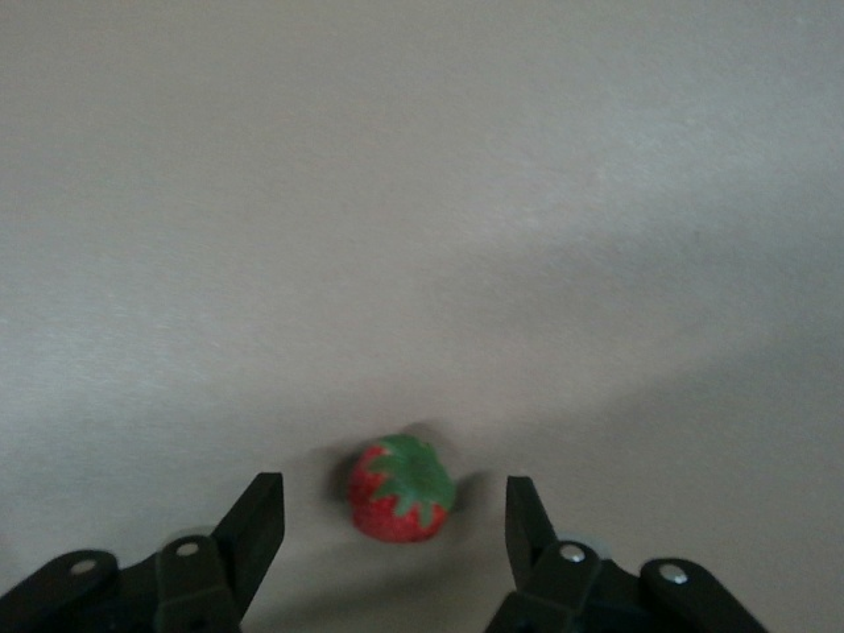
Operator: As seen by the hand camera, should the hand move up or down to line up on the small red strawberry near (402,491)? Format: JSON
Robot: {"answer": "up"}
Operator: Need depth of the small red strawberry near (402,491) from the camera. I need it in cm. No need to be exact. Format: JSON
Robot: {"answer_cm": 15}
